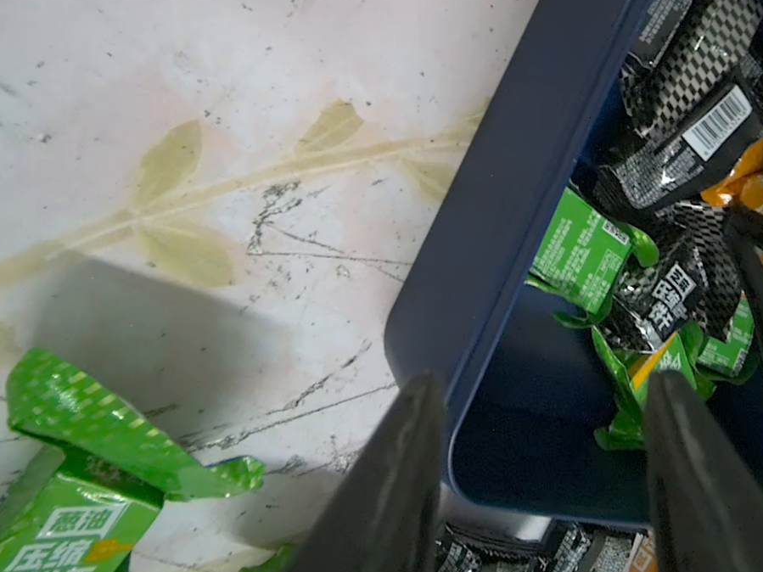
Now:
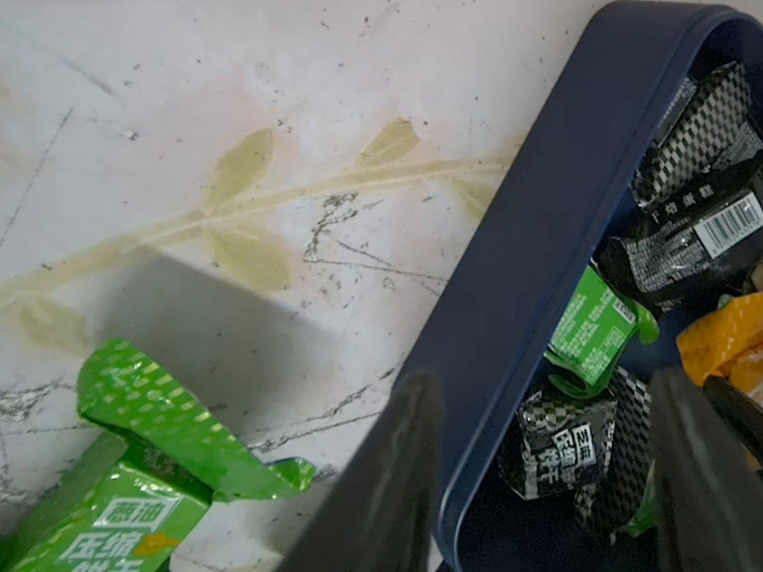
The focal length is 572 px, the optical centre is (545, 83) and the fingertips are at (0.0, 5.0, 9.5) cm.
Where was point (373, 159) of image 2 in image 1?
[313, 144]
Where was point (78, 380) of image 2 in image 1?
[7, 393]
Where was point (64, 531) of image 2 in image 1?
[6, 545]
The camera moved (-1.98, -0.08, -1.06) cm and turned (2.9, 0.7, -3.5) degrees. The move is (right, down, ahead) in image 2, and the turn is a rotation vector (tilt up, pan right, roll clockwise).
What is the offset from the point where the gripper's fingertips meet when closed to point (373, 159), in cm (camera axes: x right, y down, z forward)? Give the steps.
Match in image 1: (313, 144)
Lens distortion: small
Corrected for the turn = (313, 144) rotated by (-2.9, -0.7, 3.5) degrees = (299, 159)
Parallax in x = 299 - 373 = -74 px
Pixels from centre = 299 - 545 = -246 px
Depth = (focal length × move right - pixels from centre × move ahead) / parallax = (572 × (-1.98) - (-246) × (-1.06)) / (-74) = (-1132.56 - 260.76) / (-74) = -1393.32 / (-74) = 18.8 cm
Right of the camera ≈ -5.7 cm
Down from the camera ≈ 2.3 cm
Offset = (right, down, depth) - fingertips = (-5.7, 2.3, 18.8) - (0.0, 5.0, 9.5) = (-5.7, -2.7, 9.3) cm
Would closing now pinch that exact spot? no
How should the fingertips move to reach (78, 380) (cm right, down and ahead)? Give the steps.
Match in image 1: (7, 393)
Lens distortion: small
Corrected for the turn = (7, 393) rotated by (-2.9, -0.7, 3.5) degrees = (-42, 400)
Parallax in x = -42 - 78 = -120 px
Pixels from centre = -42 - 545 = -587 px
Depth = (focal length × move right - pixels from centre × move ahead) / parallax = (572 × (-1.98) - (-587) × (-1.06)) / (-120) = (-1132.56 - 622.22) / (-120) = -1754.78 / (-120) = 14.6 cm
Right of the camera ≈ -11.9 cm
Down from the camera ≈ 7.1 cm
Offset = (right, down, depth) - fingertips = (-11.9, 7.1, 14.6) - (0.0, 5.0, 9.5) = (-11.9, 2.1, 5.1) cm
Would closing now pinch that exact spot? no
